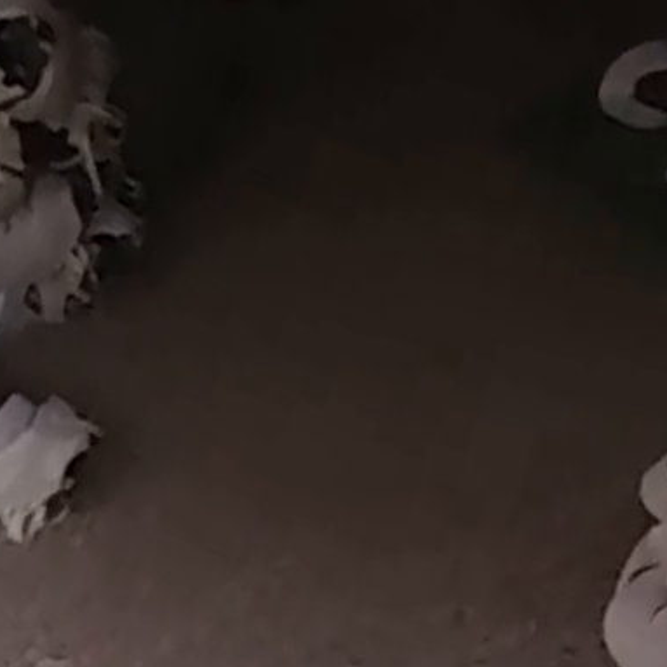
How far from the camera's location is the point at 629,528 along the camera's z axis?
1420mm

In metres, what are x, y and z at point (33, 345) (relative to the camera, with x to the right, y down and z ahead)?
(-0.420, 0.017, 1.822)

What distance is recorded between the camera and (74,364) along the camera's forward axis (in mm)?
1856

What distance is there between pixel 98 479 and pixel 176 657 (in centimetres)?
26.4

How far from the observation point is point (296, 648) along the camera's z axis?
4.015 feet

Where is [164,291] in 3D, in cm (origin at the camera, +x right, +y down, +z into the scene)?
(-24.9, -6.1, 191.8)

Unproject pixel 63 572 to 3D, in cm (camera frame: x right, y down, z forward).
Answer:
(-29.1, 25.7, 139.3)

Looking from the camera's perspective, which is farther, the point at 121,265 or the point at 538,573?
the point at 121,265

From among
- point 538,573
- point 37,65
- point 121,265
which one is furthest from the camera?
point 121,265

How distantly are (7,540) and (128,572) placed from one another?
146 millimetres

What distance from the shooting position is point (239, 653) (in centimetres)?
122.1

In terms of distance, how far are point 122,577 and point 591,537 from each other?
0.516m

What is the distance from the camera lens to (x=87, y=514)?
1447 millimetres

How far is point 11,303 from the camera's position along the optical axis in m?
1.770

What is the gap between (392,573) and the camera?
141.8 cm

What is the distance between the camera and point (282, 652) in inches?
48.09

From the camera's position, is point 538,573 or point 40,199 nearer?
point 538,573

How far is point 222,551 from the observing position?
1.469 m

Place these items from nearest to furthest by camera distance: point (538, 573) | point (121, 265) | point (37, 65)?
point (538, 573) → point (37, 65) → point (121, 265)

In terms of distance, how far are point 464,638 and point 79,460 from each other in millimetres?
506

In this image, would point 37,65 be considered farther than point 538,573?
Yes

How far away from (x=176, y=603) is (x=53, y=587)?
0.441ft
